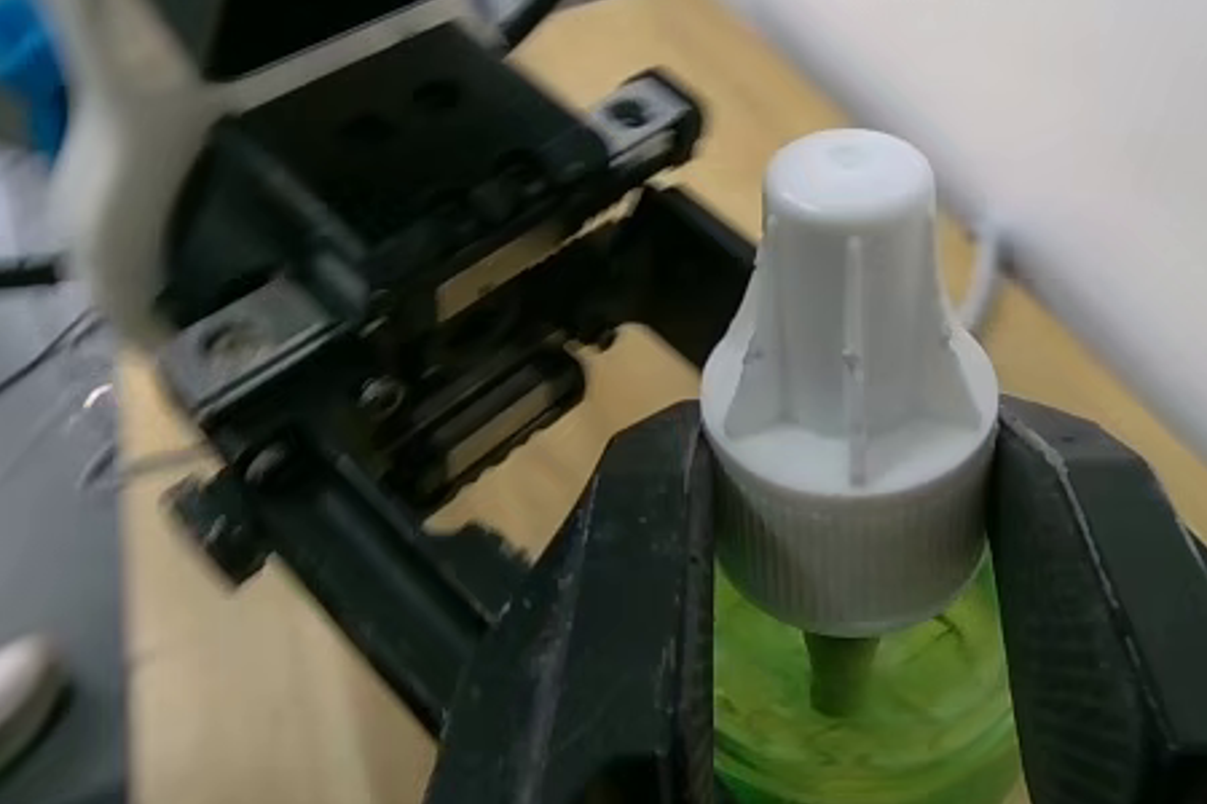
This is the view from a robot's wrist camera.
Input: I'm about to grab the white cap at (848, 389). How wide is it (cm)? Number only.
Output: 2.5
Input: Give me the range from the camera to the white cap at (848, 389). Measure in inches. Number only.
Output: 3.3
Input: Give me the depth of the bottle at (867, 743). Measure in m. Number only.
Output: 0.104
